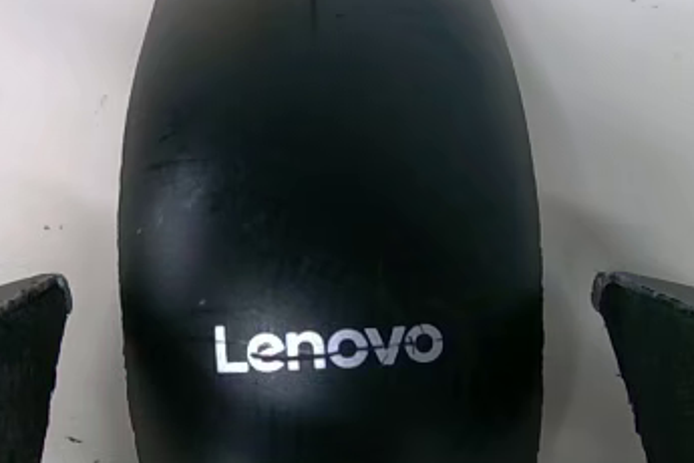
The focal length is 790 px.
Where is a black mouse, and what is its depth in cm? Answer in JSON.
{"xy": [328, 236], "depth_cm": 9.5}
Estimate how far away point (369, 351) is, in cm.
9.1
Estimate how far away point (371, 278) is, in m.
0.09
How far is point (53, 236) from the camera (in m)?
0.13
